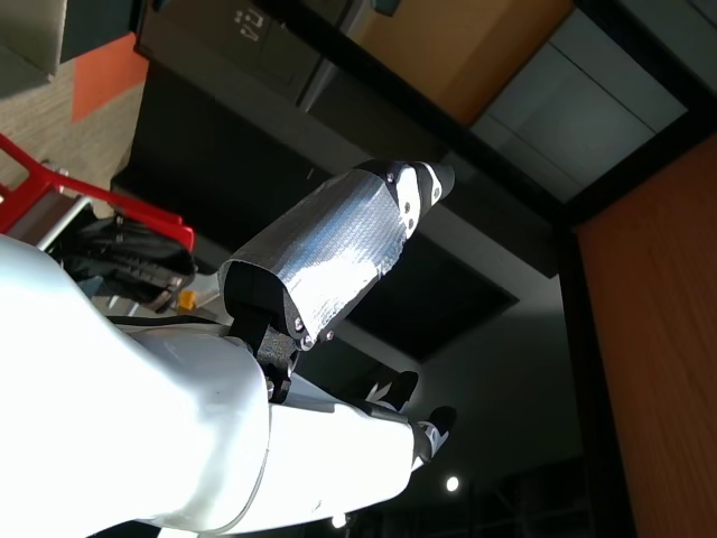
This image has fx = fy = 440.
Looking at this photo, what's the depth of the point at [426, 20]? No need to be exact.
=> Estimated at 2.1 m.
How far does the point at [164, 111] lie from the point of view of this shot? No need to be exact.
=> Depth: 2.6 m.
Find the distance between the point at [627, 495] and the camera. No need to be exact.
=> Somewhere near 0.5 m.
